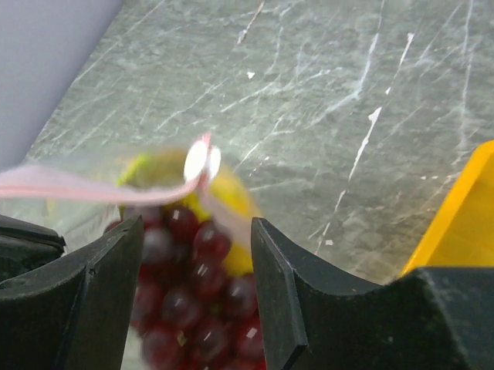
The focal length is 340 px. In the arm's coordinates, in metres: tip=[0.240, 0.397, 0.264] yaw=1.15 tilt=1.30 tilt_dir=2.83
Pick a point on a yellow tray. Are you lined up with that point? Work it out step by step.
Yellow tray: at (478, 235)
Spot straight below the gripper: (289, 285)
Gap right in the image ≈ 0.183 m
Gap up in the image ≈ 0.038 m
Image right, in the arm's axes = (cos(yaw), sin(yaw)) = (cos(1.15), sin(1.15)) = (0.408, 0.913)
Image up, in the arm's axes = (-sin(yaw), cos(yaw)) = (-0.913, 0.408)
Move = gap right * image right + gap up * image up = 0.183 * (0.408, 0.913) + 0.038 * (-0.913, 0.408) = (0.040, 0.183) m
New position = tip + move = (0.240, 0.397) + (0.040, 0.183) = (0.280, 0.580) m
Distance to move = sqrt(0.040^2 + 0.183^2) = 0.187 m
Lined up (within 0.02 m)? 0.187 >= 0.02, so no
